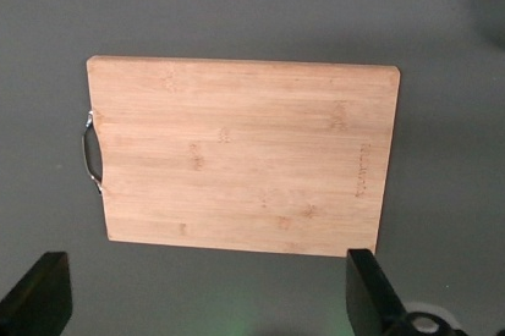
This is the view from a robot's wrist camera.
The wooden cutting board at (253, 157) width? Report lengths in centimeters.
Somewhere near 32.3 cm.
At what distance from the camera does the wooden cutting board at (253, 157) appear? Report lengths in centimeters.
The depth is 53.2 cm.
